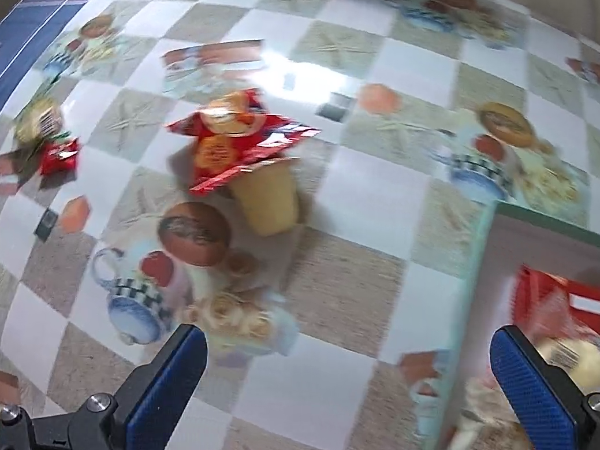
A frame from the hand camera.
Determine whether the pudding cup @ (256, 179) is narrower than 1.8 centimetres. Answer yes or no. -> No
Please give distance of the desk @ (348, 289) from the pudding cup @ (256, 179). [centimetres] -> 8.1 centimetres
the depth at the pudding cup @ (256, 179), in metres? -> 0.183 metres
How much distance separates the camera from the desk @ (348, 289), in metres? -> 0.205 metres
